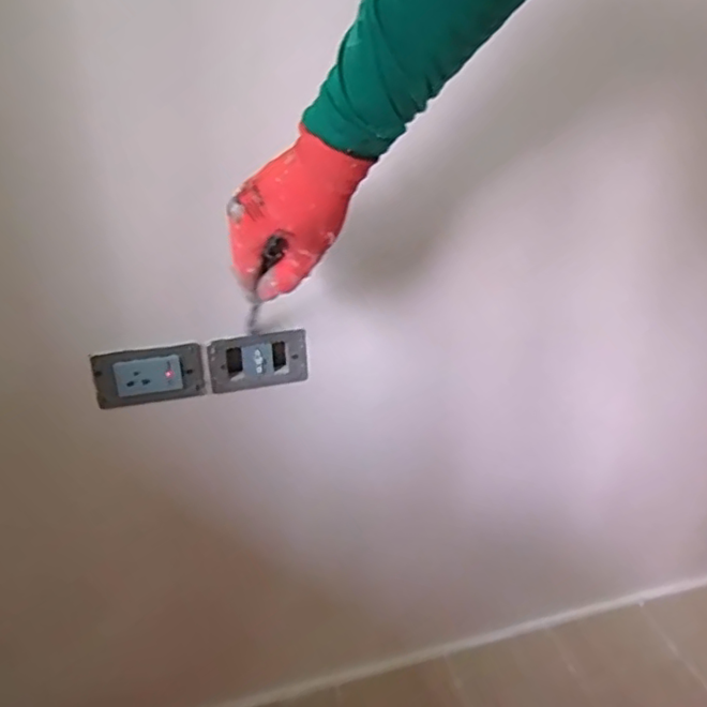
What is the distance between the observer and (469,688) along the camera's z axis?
3.645 ft

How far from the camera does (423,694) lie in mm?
1099

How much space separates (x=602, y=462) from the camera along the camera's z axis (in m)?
1.08

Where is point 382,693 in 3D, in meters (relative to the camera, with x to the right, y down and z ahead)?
(0.051, 0.584, 1.094)

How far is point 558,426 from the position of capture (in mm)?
1028

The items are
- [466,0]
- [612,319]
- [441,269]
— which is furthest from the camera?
[612,319]

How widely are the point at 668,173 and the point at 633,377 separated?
13.20 inches

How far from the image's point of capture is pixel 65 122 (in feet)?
1.90

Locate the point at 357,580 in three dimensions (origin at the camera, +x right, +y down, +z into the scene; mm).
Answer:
(6, 367, 1031)

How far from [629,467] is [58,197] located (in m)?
0.96

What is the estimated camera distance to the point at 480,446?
1017mm

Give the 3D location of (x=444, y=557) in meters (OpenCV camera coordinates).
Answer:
(0.152, 0.343, 1.069)

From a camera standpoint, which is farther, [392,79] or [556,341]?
[556,341]

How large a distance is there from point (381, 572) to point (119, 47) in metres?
0.83

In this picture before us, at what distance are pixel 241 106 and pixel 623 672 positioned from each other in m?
1.13

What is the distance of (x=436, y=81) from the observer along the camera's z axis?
444 mm

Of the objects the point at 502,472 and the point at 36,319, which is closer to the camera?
the point at 36,319

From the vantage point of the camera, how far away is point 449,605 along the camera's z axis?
3.607 ft

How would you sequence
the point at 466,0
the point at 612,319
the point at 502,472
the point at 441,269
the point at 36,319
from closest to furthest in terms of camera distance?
the point at 466,0 → the point at 36,319 → the point at 441,269 → the point at 612,319 → the point at 502,472

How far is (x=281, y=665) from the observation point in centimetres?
103.6

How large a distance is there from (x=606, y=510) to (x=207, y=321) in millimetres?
805

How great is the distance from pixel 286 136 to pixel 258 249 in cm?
26.3

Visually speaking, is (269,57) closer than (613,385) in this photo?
Yes
